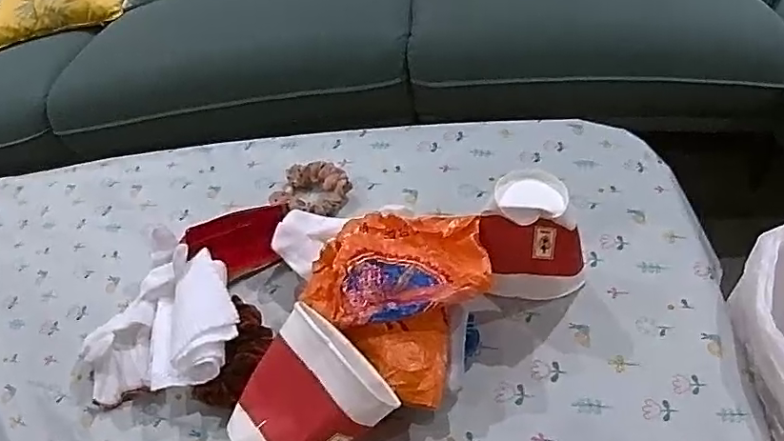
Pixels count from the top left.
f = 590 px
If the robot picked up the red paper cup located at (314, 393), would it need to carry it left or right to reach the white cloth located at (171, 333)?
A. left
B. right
A.
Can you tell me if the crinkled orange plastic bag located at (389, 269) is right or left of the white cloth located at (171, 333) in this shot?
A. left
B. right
B.
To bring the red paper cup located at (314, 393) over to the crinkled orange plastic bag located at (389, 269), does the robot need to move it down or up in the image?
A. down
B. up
B.
